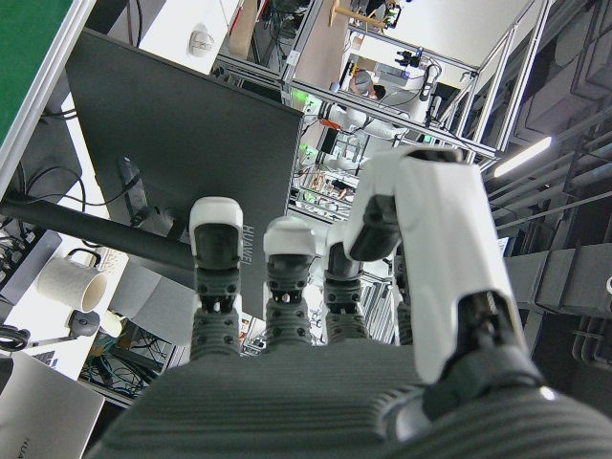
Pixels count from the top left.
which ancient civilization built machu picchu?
the inca

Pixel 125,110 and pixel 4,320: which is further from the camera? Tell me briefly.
Between pixel 4,320 and pixel 125,110, the one that lies farther from the camera is pixel 4,320.

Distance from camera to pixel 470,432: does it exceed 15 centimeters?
No.

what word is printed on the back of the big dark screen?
huawei

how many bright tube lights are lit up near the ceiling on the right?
one

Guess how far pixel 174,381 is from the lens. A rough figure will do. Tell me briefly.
From the lens, pixel 174,381 is about 11 centimeters away.

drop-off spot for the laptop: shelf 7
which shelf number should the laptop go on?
shelf 7

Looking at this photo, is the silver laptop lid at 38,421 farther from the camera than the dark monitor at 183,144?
Yes.

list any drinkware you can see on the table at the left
mug

